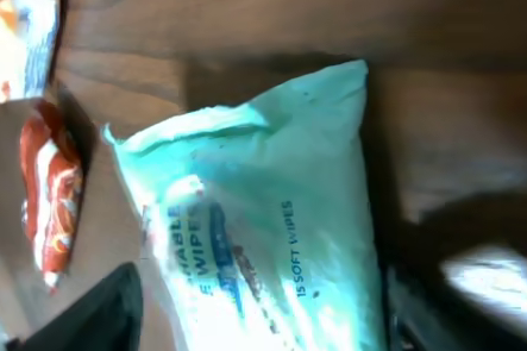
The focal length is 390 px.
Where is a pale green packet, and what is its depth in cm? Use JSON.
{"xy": [245, 173], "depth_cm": 8.4}
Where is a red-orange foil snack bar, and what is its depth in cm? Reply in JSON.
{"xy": [52, 173], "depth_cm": 20.6}
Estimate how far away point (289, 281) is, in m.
0.08
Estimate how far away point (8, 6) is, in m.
0.17
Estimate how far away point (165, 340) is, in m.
0.20
